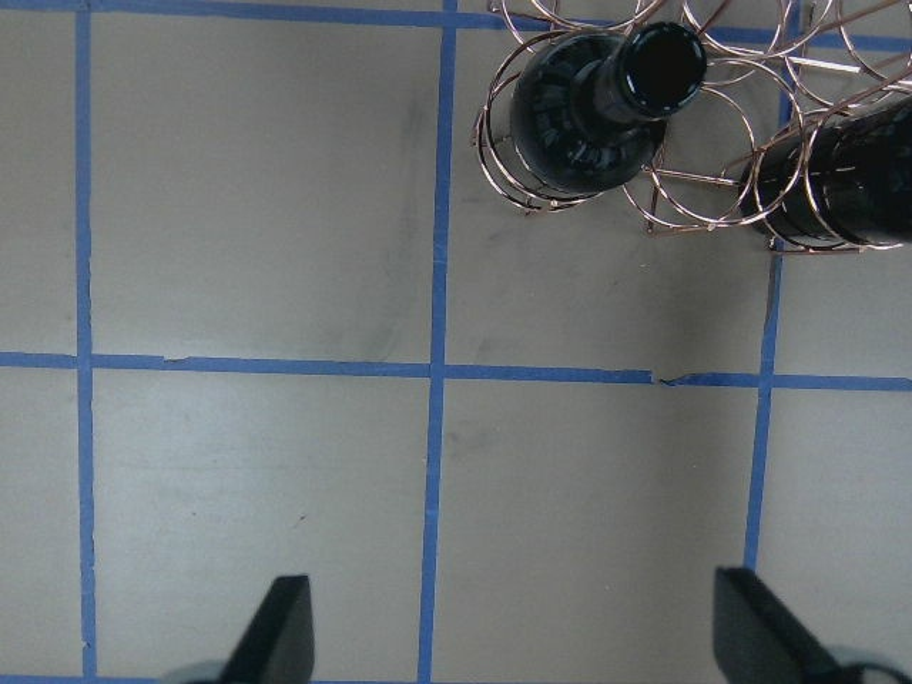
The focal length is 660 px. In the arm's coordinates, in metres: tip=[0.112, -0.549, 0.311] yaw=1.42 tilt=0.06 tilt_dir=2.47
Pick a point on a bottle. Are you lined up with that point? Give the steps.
Bottle: at (596, 93)
Where the gripper would land: (465, 405)
Offset right in the image ≈ 0.042 m
Offset up in the image ≈ 0.145 m
Image right, in the arm's axes = (cos(yaw), sin(yaw)) = (cos(1.42), sin(1.42)) = (0.150, 0.989)
Image up, in the arm's axes = (-sin(yaw), cos(yaw)) = (-0.989, 0.150)
Move = offset right × image right + offset up × image up = 0.042 × (0.150, 0.989) + 0.145 × (-0.989, 0.150) = (-0.137, 0.063) m
Goal = tip + move = (0.112, -0.549) + (-0.137, 0.063) = (-0.025, -0.486) m
Distance to move = √((-0.137)² + 0.063²) = 0.151 m
Lined up (within 0.02 m)? 0.151 ≥ 0.02, so no
